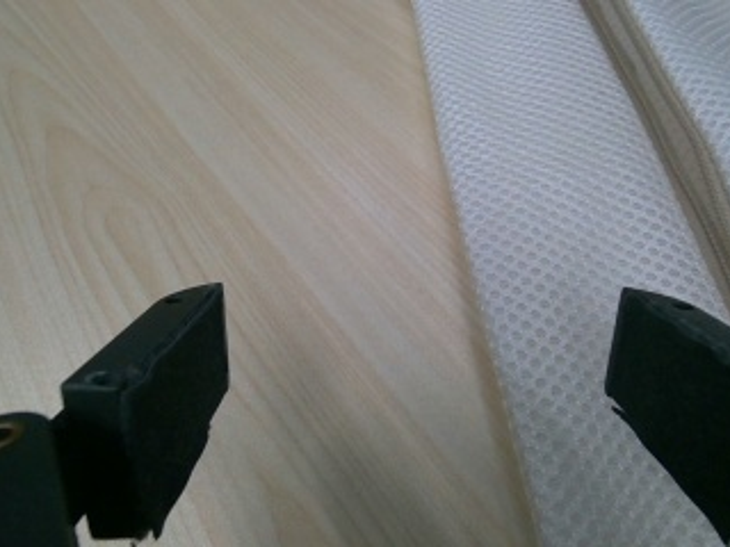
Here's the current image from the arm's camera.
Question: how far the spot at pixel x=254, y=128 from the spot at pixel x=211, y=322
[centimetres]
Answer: 11.6 centimetres

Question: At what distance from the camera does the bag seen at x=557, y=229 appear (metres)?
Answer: 0.154 metres

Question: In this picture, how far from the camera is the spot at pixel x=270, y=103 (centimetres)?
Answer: 19.0 centimetres

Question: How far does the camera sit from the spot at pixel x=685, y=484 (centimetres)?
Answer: 7.4 centimetres

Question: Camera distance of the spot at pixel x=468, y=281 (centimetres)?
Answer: 15.0 centimetres

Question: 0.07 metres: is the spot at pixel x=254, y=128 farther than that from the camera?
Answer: Yes

